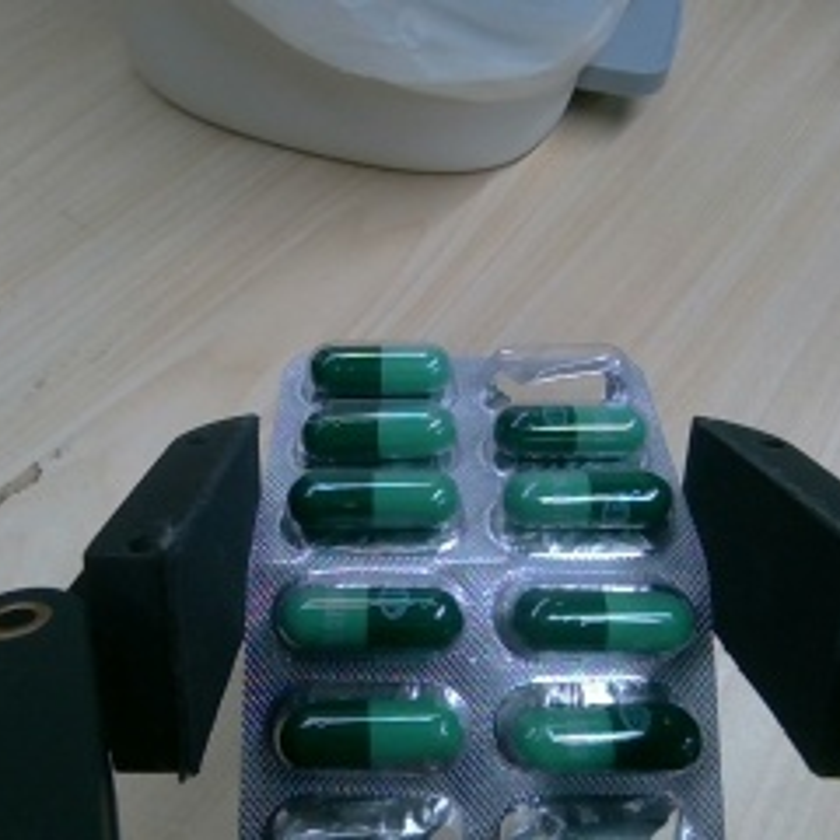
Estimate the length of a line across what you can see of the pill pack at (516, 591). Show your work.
Actual span ≈ 4.8 cm
Endpoints: (250, 591), (705, 591)
Apparent span = 705 - 250 = 455 px
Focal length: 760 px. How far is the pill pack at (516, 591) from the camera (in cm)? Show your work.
Depth = focal length · actual span / apparent span = 760 · 4.8 / 455 = 8.0 cm
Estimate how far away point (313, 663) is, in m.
0.08
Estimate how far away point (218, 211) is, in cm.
26.7
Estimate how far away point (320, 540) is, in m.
0.08
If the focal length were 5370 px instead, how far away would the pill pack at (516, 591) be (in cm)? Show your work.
Depth = focal length · actual span / apparent span = 5370 · 4.8 / 455 = 56.7 cm
